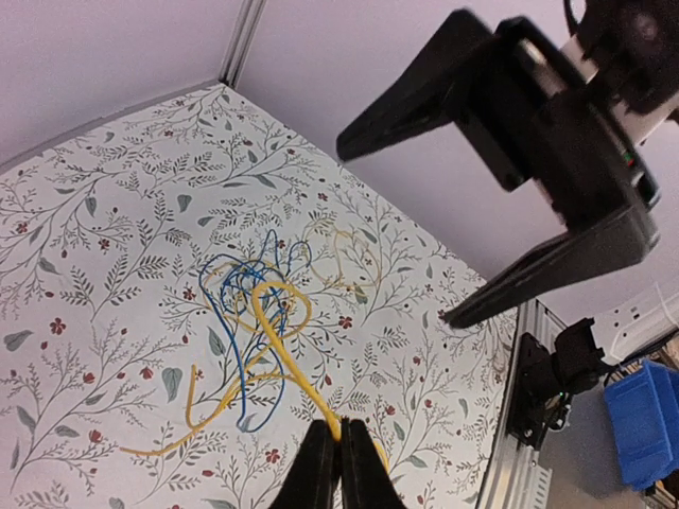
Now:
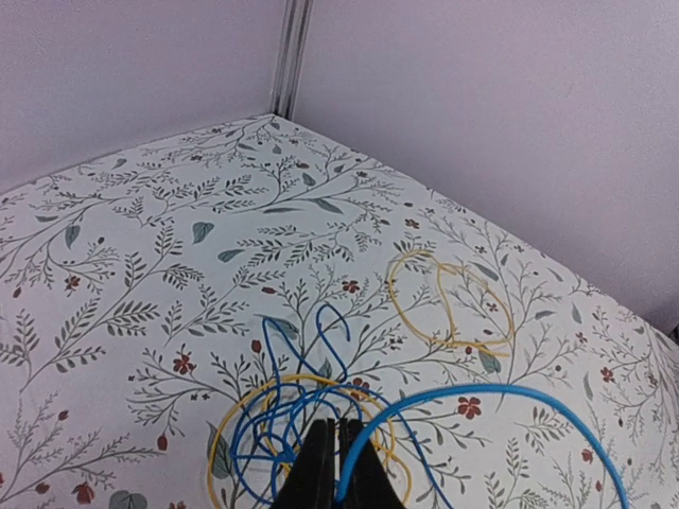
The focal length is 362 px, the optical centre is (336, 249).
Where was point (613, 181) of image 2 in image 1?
[480, 180]
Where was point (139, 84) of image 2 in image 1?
[122, 66]
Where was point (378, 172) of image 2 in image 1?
[303, 149]
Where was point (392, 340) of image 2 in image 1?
[303, 280]
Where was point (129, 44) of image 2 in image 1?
[118, 34]
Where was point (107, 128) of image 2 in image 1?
[94, 102]
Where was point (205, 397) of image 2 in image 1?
[204, 312]
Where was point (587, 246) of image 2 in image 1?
[454, 221]
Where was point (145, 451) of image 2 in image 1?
[177, 344]
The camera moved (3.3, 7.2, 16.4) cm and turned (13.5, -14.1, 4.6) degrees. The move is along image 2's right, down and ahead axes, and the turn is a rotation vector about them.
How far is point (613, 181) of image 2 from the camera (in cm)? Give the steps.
Same point in image 1: (480, 180)
Lens distortion: too large to triangulate
Depth ≈ 35.5 cm
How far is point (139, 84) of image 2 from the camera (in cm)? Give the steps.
Same point in image 1: (122, 66)
Lens distortion: too large to triangulate
Depth ≈ 37.8 cm
